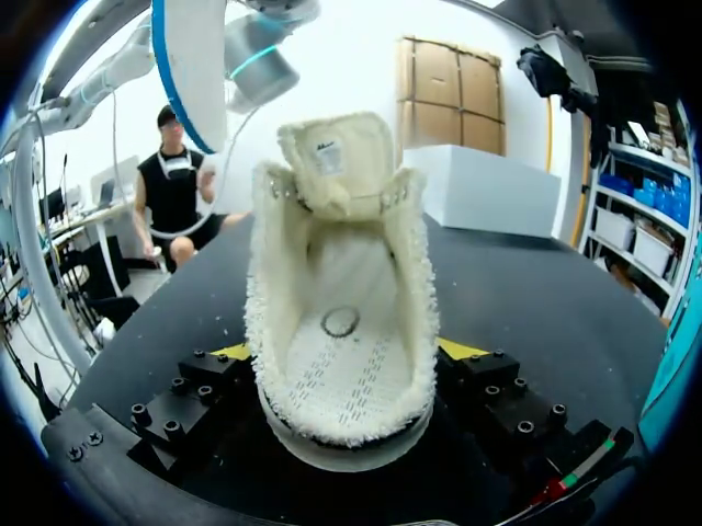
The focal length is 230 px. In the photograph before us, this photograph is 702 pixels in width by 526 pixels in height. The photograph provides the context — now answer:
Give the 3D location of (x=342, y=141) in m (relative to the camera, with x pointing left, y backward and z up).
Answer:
(0.006, -0.162, 0.090)

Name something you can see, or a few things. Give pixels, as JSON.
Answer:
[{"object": "shoe", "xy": [342, 341]}]

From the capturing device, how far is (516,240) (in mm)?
341

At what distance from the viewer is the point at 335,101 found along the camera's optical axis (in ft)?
4.218

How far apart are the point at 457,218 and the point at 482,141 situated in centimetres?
138.5

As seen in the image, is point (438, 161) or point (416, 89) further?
point (416, 89)

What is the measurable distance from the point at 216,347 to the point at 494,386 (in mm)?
147

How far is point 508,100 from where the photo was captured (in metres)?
1.118

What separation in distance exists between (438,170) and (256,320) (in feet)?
1.351

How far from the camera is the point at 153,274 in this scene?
1560 mm

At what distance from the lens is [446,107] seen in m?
1.205

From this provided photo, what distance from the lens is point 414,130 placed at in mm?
1277

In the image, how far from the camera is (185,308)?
0.500 ft

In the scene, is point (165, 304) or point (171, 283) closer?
point (165, 304)

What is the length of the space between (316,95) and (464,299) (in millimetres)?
1600

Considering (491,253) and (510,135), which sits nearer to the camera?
(491,253)

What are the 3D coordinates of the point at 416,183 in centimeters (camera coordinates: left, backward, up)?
(-3.4, -11.4, 4.0)

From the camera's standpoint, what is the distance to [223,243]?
0.284 meters
